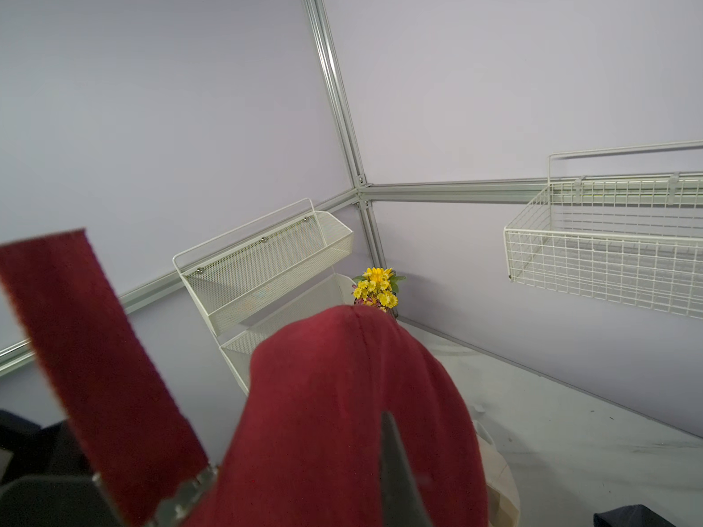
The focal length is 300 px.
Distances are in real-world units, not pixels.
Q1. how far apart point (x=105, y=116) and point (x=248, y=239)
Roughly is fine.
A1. It's about 12 in.

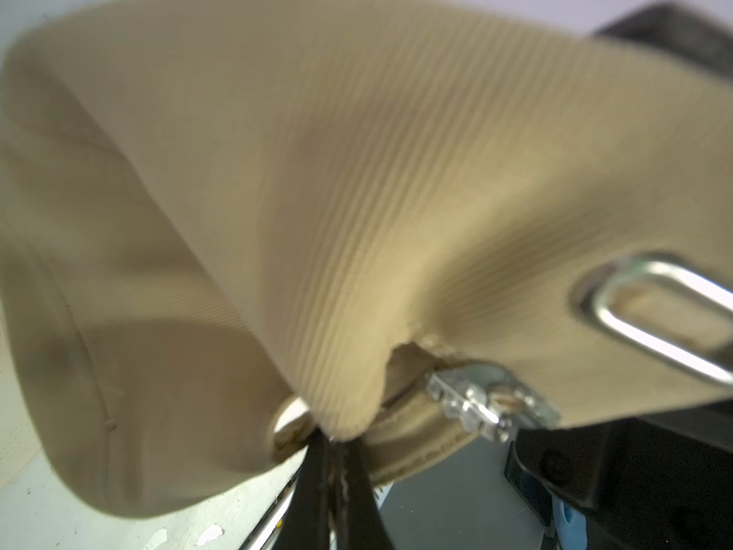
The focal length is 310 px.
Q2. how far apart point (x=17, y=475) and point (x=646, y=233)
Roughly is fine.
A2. It's about 18 in.

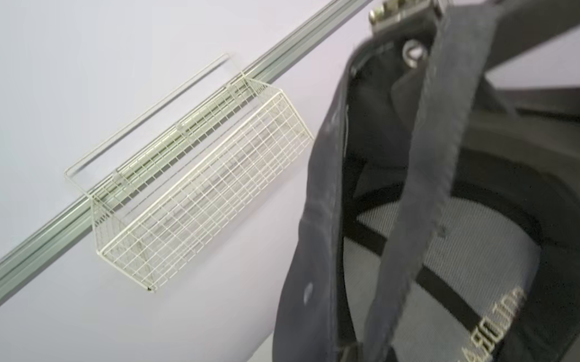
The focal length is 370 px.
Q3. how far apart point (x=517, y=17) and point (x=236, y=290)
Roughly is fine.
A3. It's about 28 in.

